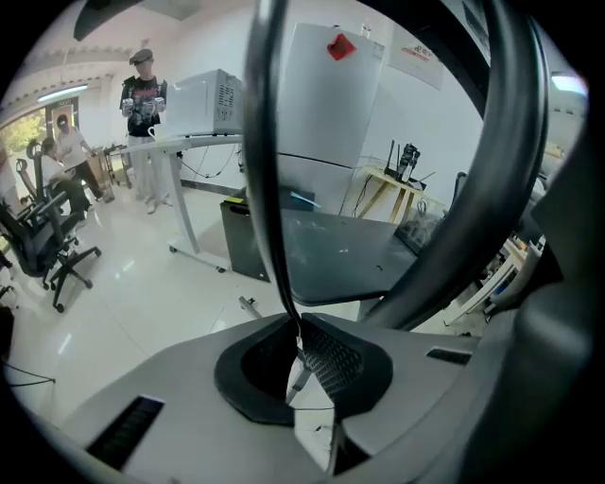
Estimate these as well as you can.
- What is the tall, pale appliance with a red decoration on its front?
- A refrigerator
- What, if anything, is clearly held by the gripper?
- Nothing is clearly held
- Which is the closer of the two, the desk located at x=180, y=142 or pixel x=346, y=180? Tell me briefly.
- I'd say the desk located at x=180, y=142.
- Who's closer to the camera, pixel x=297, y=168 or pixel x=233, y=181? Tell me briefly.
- That would be pixel x=297, y=168.
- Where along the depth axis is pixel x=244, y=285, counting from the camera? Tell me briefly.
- Maybe 80.6 cm.
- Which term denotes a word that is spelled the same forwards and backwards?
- Palindrome
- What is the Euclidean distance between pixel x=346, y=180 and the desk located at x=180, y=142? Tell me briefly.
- It comes to 90.8 cm.
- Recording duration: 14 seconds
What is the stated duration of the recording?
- 14 seconds
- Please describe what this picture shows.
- The picture is a wide-angle view from a gripper-mounted camera of a bright indoor room with several people, office chairs, tables and a tall pale refrigerator.
